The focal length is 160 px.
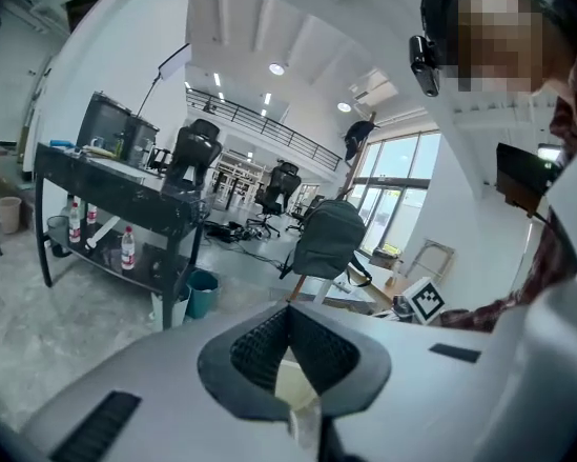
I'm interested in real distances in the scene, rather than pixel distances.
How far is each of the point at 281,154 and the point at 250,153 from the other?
4.500 ft

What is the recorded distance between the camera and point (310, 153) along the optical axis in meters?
6.39

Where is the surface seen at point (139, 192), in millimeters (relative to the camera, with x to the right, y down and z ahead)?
(-515, -128, 414)

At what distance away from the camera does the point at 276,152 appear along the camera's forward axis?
6088mm

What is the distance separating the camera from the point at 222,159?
609.6 cm

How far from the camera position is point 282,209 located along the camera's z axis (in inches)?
99.88

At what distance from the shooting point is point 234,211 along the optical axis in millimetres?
3466

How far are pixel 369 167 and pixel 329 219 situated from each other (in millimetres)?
6244

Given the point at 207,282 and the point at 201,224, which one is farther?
the point at 207,282

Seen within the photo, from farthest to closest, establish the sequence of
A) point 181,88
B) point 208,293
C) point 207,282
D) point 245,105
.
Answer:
point 245,105
point 181,88
point 207,282
point 208,293

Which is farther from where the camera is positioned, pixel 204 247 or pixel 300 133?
pixel 300 133

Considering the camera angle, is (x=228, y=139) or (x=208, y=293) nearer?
(x=208, y=293)

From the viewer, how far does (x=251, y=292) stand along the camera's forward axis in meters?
1.22

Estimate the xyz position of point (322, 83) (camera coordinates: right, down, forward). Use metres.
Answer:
(1.240, -5.291, 4.338)

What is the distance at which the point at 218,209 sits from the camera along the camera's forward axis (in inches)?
115.60

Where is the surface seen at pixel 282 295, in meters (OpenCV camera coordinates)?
(-0.053, 0.549, 1.308)

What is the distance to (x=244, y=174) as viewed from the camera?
584.4 centimetres

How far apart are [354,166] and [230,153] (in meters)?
6.69

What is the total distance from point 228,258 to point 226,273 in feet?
0.82

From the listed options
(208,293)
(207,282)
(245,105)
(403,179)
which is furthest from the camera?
(245,105)

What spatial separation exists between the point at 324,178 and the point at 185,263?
270.75 inches

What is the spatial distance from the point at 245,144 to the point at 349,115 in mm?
4530

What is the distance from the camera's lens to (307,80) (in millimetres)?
4520
